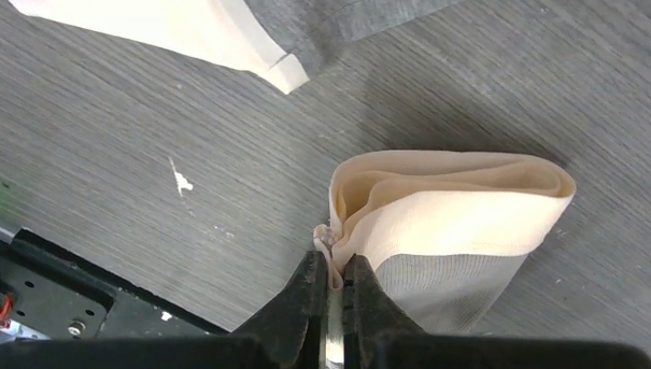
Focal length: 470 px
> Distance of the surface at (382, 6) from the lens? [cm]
16.7
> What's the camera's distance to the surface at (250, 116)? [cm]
20.6
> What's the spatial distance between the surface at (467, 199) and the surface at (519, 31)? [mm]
63
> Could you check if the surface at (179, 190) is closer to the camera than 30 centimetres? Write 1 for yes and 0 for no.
1
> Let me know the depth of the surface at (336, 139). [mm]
206
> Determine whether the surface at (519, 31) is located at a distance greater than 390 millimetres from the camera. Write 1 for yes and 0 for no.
0
